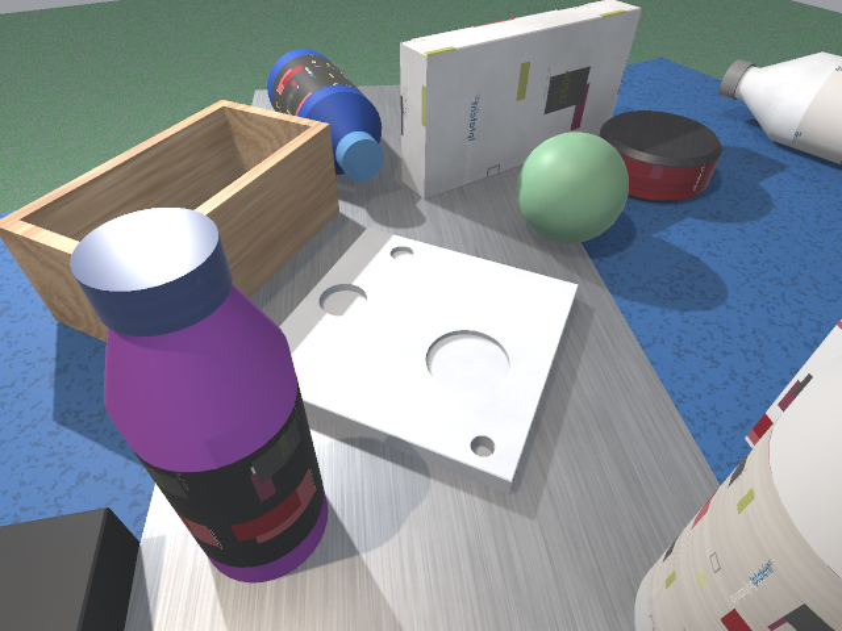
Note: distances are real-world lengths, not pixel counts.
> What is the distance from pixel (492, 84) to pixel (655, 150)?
5 in
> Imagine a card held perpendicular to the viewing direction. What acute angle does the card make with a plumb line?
44 deg
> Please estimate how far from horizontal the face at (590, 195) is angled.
65 deg
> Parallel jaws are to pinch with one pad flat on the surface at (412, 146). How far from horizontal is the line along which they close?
0 deg
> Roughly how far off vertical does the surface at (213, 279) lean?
0 deg
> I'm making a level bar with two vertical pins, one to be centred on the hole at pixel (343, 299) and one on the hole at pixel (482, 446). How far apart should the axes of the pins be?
4 in
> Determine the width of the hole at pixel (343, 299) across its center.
1 in
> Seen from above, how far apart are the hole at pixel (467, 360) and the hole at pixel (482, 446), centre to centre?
2 in
